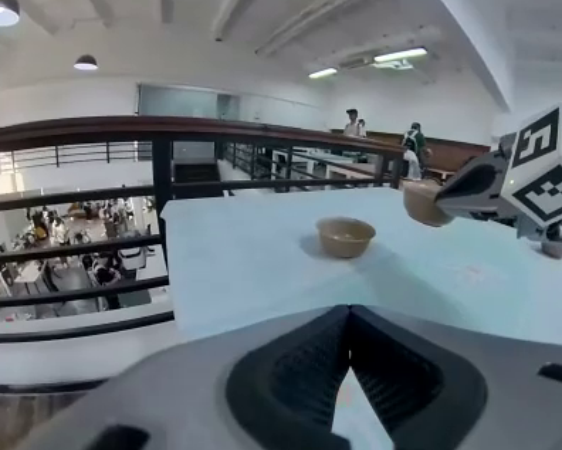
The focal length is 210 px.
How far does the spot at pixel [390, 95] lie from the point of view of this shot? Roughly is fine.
About 431 centimeters.

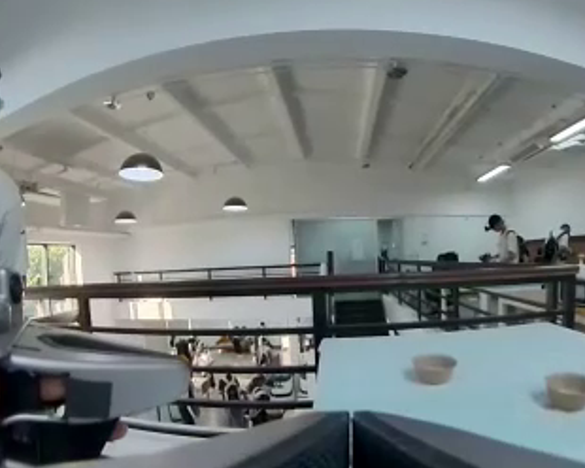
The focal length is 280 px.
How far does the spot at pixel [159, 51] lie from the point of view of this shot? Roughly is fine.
About 133 centimeters.

